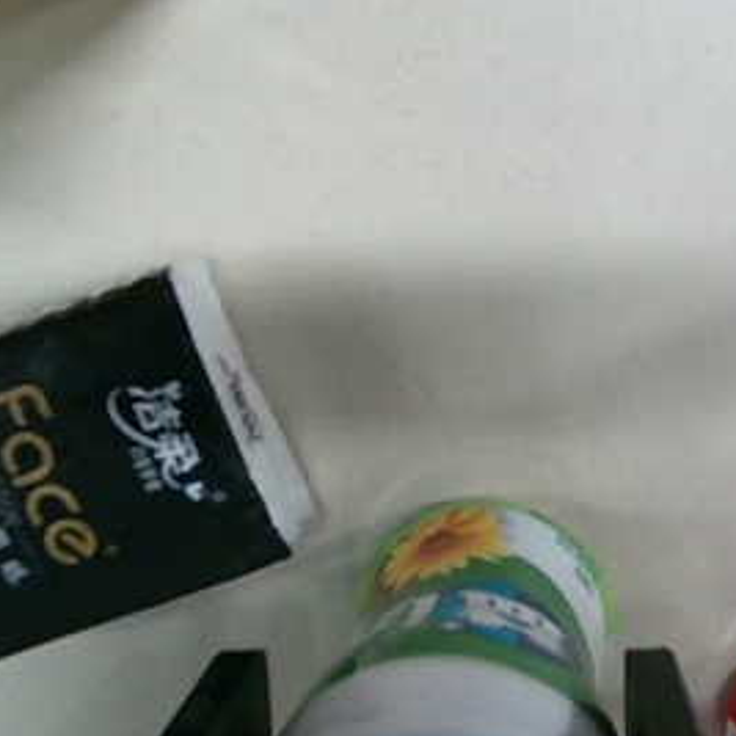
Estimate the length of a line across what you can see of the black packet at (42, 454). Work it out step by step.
Real span ≈ 5.2 cm
Edge pixels: (0, 338), (104, 622)
Span in pixels = √((104 − 0)² + (622 − 338)²) = 302 px
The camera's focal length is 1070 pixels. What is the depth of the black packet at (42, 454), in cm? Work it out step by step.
Depth = focal length × real span ÷ span in pixels = 1070 × 5.2 ÷ 302 = 18.4 cm
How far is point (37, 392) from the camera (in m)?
0.173
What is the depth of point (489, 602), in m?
0.163
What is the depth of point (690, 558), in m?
0.211
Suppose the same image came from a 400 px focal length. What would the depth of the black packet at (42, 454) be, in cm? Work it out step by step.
Depth = focal length × real span ÷ span in pixels = 400 × 5.2 ÷ 302 = 6.9 cm
